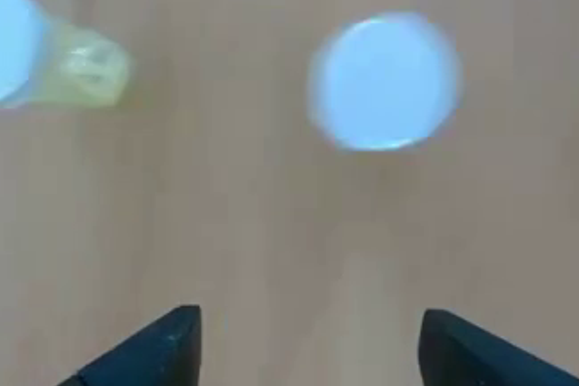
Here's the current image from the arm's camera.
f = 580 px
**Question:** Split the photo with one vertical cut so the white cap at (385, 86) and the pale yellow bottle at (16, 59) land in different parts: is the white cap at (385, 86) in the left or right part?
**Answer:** right

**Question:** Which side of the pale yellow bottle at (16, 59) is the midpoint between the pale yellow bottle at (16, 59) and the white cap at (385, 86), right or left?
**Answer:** right

